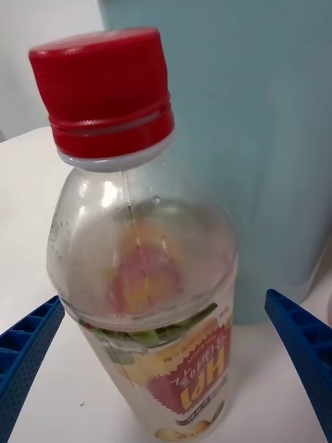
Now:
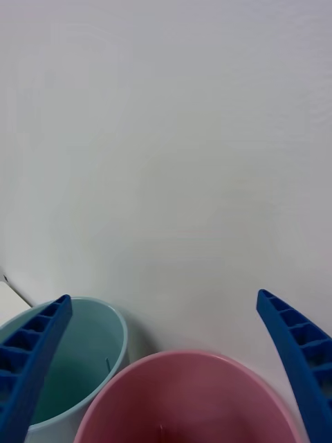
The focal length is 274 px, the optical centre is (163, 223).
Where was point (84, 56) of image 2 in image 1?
out of view
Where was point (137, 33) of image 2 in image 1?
out of view
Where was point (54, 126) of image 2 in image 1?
out of view
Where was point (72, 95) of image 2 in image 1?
out of view
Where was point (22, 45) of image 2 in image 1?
out of view
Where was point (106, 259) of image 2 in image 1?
out of view
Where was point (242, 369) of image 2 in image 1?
out of view
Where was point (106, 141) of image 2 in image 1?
out of view
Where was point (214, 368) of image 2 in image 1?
out of view
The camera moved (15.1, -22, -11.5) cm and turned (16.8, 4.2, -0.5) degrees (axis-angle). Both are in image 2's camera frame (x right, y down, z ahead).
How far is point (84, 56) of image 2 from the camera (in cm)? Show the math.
Match in image 1: out of view, so can't triangulate
Depth ≈ 24.7 cm
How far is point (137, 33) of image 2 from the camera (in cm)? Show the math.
Match in image 1: out of view, so can't triangulate
Depth ≈ 20.1 cm
